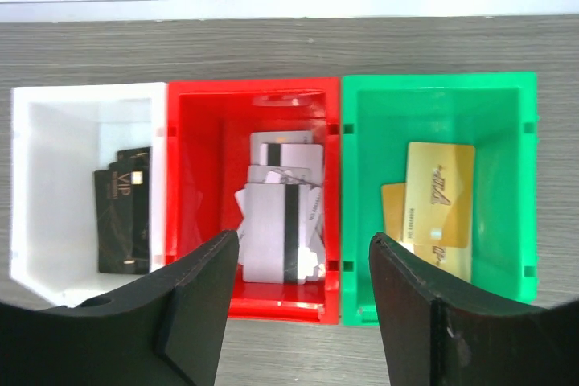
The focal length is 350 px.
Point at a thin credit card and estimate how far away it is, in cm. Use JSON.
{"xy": [438, 196], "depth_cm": 28.7}
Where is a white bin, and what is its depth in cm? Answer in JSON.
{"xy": [76, 122], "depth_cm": 29.6}
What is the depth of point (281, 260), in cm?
29.6
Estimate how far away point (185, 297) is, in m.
0.088
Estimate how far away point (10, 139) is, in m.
0.339
